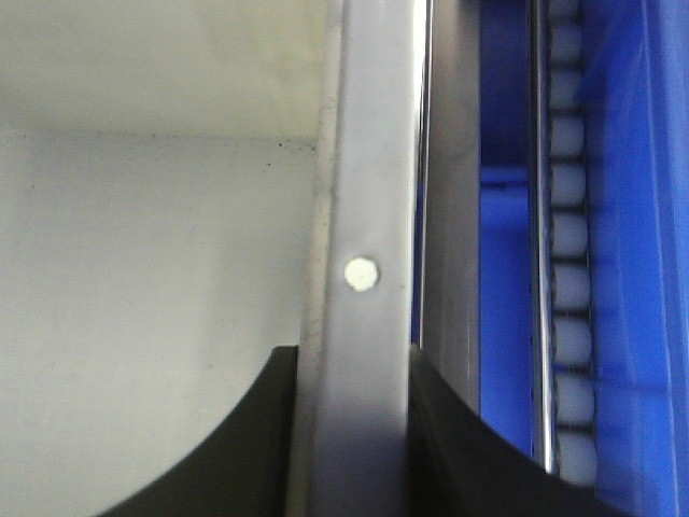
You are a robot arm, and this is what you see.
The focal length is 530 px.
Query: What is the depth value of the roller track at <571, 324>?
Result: 36.6 cm
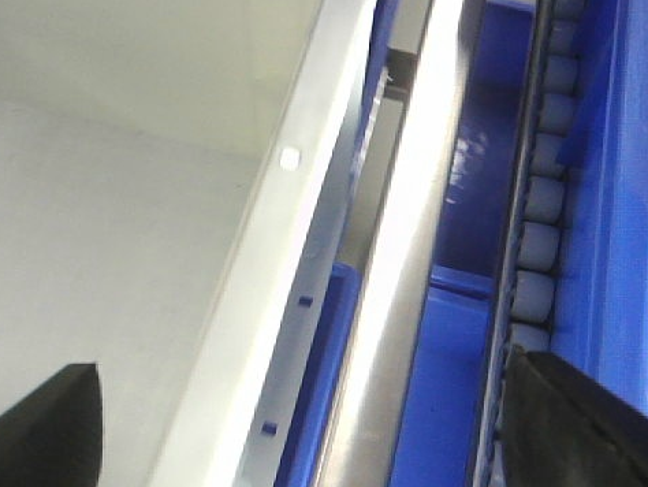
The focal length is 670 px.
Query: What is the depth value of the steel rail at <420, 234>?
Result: 42.1 cm
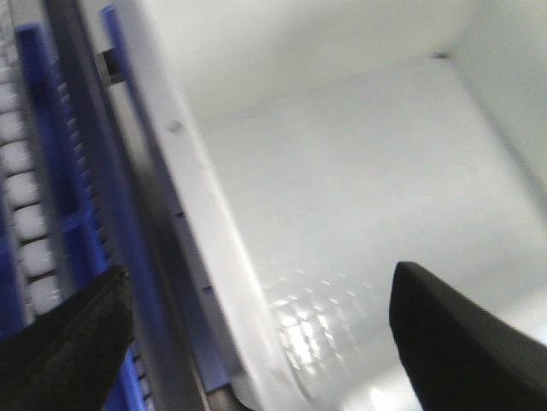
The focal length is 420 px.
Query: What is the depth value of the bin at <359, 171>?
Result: 43.7 cm
